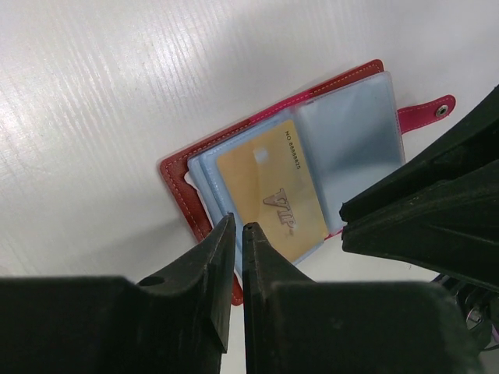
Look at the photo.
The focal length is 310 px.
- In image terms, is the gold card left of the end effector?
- no
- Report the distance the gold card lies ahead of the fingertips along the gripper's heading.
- about 3.9 centimetres
